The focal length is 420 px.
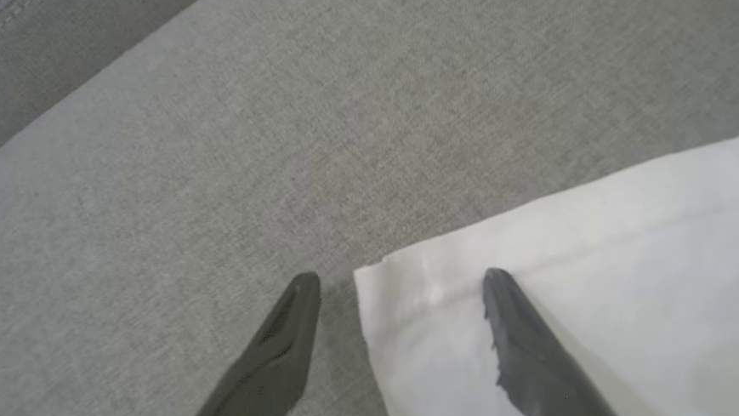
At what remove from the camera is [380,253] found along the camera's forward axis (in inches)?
4.17

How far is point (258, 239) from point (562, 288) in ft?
0.259

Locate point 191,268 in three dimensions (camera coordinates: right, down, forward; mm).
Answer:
(-49, 17, 117)

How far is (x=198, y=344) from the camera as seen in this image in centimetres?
10.9

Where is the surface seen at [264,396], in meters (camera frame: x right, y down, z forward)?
(-0.018, 0.033, 0.070)

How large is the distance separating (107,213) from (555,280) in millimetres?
130

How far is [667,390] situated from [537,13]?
105 millimetres

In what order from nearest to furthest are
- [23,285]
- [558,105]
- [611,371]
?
[611,371] → [558,105] → [23,285]

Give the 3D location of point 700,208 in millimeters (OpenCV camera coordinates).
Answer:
(77, 0, 91)

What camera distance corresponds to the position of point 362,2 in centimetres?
13.7

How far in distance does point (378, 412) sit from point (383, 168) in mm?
62

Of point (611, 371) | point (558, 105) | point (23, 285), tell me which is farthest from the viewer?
point (23, 285)

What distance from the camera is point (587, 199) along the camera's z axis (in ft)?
0.322

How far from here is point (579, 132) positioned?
0.106 meters

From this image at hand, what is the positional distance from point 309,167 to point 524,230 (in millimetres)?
60

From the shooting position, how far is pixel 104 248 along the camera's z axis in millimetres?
127

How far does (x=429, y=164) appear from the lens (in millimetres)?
112

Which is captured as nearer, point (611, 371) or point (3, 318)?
point (611, 371)

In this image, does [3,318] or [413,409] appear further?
[3,318]

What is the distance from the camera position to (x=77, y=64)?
0.851 feet

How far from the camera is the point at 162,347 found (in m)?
0.111

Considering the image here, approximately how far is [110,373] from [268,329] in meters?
0.061

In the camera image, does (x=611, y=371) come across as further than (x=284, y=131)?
No
